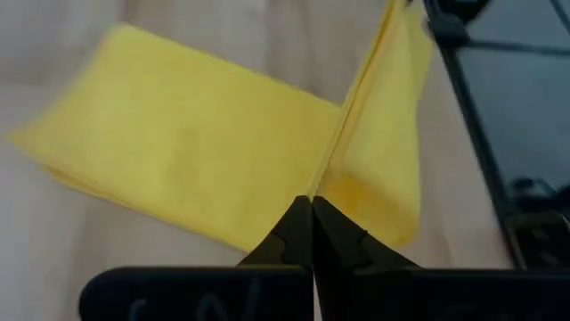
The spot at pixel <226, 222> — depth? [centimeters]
About 21.5 centimeters.

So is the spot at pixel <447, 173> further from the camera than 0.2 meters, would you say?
Yes

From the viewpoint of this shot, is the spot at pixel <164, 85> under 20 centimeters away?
No

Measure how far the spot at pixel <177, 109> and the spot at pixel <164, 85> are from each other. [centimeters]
Close to 2.8 centimeters.

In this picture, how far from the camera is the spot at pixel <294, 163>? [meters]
About 0.242 meters from the camera.

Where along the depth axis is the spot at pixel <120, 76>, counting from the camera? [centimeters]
Roughly 24.8 centimeters.

